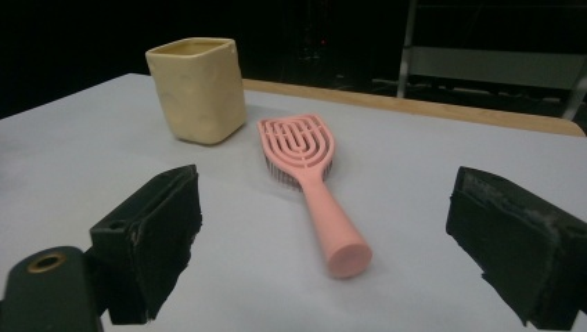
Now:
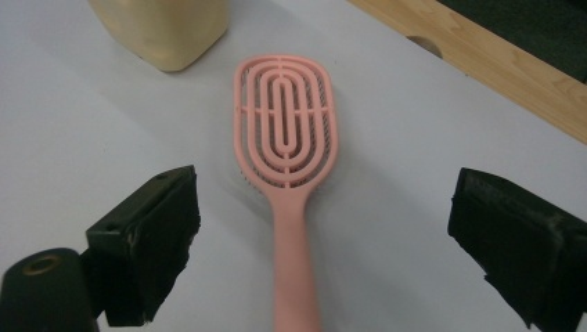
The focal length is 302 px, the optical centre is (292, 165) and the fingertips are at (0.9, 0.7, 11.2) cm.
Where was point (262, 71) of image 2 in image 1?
[274, 121]
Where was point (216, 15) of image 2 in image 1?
[239, 107]
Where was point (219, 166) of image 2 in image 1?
[253, 182]
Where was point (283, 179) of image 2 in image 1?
[302, 163]
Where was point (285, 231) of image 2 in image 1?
[313, 188]
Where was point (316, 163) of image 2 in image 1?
[322, 150]
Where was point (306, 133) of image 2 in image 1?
[311, 139]
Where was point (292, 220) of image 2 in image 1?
[316, 181]
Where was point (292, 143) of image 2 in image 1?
[303, 145]
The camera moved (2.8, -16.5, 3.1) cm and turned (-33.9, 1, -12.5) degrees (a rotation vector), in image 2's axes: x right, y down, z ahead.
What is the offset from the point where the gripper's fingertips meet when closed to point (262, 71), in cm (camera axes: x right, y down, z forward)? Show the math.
Same point in image 1: (274, 121)
Lens distortion: small
Corrected for the turn = (274, 121) rotated by (33.9, -1, 12.5) degrees = (299, -112)
Shift in y = -112 - 71 = -183 px
Pixels from centre = -112 - 165 = -277 px
Depth = (focal length * move down - pixels from centre * move ahead) / shift = (302 * (-16.5) - (-277) * 3.1) / (-183) = (-4983 - (-858.7)) / (-183) = -4124.3 / (-183) = 22.5 cm
Right of the camera = (x - centre x) * depth / focal length = (262 - 292) * 22.5 / 302 = -2.2 cm
Down from the camera = (y - centre y) * depth / focal length = (71 - 165) * 22.5 / 302 = -7.0 cm
From the fingertips = (right, down, depth) - fingertips = (-2.2, -7.0, 22.5) - (0.9, 0.7, 11.2) = (-3.1, -7.7, 11.3) cm
Between the fingers? no
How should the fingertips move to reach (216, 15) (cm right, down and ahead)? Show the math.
Same point in image 1: (239, 107)
Lens distortion: small
Corrected for the turn = (239, 107) rotated by (33.9, -1, 12.5) degrees = (256, -152)
Shift in y = -152 - 15 = -167 px
Pixels from centre = -152 - 165 = -317 px
Depth = (focal length * move down - pixels from centre * move ahead) / shift = (302 * (-16.5) - (-317) * 3.1) / (-167) = (-4983 - (-982.7)) / (-167) = -4000.3 / (-167) = 24.0 cm
Right of the camera = (x - centre x) * depth / focal length = (216 - 292) * 24.0 / 302 = -6.0 cm
Down from the camera = (y - centre y) * depth / focal length = (15 - 165) * 24.0 / 302 = -11.9 cm
From the fingertips = (right, down, depth) - fingertips = (-6.0, -11.9, 24.0) - (0.9, 0.7, 11.2) = (-6.9, -12.6, 12.8) cm
Between the fingers? no
